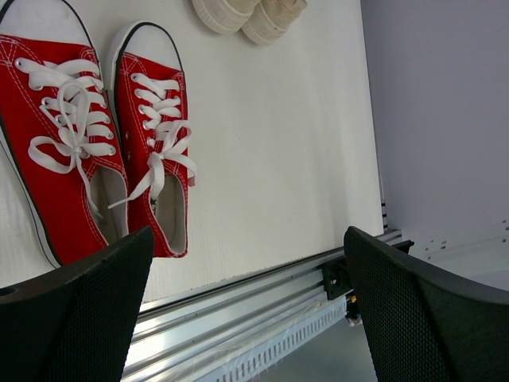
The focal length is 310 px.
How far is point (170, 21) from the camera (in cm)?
38.6
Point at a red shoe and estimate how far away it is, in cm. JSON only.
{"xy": [144, 73], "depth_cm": 30.5}
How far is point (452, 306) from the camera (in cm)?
7.0
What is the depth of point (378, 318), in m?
0.109
